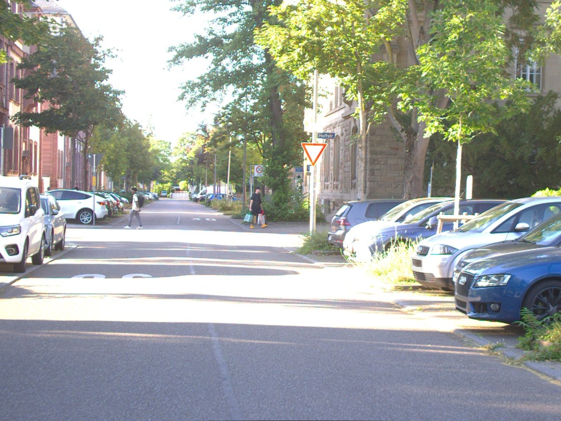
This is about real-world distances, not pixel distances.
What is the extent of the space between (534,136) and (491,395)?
1765 inches

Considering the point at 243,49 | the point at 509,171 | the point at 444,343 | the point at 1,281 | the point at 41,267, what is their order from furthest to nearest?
the point at 243,49
the point at 509,171
the point at 41,267
the point at 1,281
the point at 444,343

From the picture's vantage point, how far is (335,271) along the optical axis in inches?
993

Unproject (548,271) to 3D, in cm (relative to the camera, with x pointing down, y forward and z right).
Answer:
(67, 1323, 296)

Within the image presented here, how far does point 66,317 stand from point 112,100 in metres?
49.4

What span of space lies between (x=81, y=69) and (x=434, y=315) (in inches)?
1799

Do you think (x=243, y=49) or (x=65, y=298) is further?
(x=243, y=49)

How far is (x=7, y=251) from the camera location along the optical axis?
21.9 meters

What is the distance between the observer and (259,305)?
16873 millimetres

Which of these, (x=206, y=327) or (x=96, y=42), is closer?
(x=206, y=327)

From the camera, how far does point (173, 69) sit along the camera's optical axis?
62.4 meters

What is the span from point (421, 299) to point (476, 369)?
709 centimetres

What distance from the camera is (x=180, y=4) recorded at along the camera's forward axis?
6002cm

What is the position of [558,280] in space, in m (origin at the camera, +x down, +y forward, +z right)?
(0.77, 13.34, 3.09)

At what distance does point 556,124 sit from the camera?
5200 centimetres

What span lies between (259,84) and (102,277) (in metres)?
43.3

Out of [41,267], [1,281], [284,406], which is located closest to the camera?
[284,406]

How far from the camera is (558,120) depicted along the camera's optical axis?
5190cm

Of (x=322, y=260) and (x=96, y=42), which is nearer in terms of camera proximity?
(x=322, y=260)

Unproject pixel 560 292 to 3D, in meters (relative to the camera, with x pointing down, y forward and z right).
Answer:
(0.89, 13.23, 3.09)

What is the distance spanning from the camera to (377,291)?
20215 millimetres

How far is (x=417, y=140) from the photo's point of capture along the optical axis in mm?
51339

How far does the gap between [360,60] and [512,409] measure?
2423 centimetres
